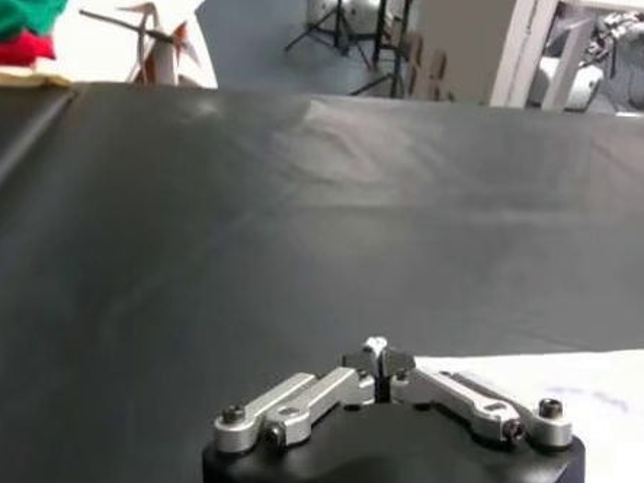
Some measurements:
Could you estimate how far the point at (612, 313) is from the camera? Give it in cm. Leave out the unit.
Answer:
27.9
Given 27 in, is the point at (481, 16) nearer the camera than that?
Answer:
Nope
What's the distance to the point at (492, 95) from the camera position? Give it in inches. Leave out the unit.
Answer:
49.5
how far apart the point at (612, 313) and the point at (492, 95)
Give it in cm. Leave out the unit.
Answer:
110.7
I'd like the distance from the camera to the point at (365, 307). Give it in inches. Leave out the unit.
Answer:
10.6
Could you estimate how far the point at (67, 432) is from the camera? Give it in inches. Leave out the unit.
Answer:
7.9
